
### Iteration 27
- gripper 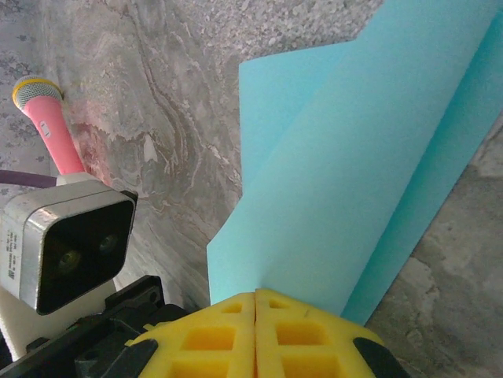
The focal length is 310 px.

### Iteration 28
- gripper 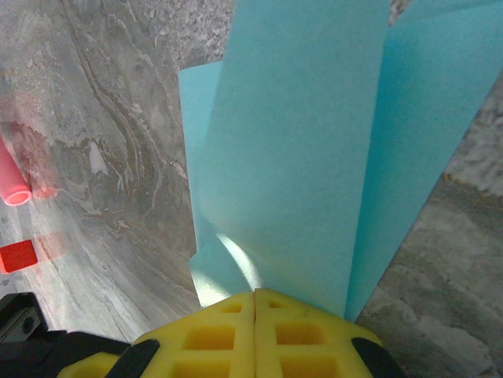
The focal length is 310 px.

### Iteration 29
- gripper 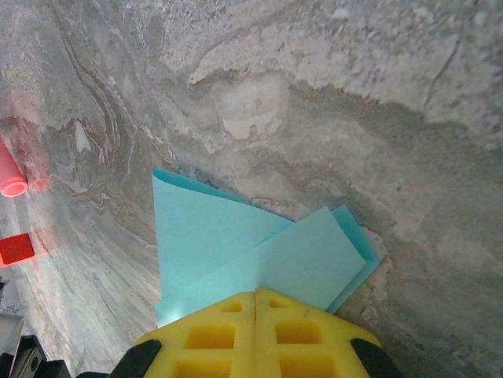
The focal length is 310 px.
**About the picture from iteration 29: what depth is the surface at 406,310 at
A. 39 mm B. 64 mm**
B

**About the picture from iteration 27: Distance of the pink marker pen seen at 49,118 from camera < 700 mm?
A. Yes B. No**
A

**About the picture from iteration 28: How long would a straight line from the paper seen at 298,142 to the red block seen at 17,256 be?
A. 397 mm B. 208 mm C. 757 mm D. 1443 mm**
A

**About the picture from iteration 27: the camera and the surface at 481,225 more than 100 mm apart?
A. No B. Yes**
A

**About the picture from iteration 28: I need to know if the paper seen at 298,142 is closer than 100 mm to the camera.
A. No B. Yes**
B

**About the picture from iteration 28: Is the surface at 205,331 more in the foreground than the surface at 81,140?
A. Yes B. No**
A

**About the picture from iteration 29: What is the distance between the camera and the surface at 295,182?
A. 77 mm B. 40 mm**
A

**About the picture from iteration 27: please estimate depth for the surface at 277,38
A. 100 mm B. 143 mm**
A

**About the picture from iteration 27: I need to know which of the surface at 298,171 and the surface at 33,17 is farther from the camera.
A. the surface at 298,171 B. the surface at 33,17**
B

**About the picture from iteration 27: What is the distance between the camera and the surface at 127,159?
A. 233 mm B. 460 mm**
A

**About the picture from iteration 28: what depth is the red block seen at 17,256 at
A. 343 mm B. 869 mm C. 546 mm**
A

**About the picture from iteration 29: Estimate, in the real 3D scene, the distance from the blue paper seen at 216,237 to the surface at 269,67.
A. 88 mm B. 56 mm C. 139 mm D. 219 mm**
B

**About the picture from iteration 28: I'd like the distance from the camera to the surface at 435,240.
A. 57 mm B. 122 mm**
A

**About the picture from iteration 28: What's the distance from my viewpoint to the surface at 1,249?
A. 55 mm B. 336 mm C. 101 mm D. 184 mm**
B

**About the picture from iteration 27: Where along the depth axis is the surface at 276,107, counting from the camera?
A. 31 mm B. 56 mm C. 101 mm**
C

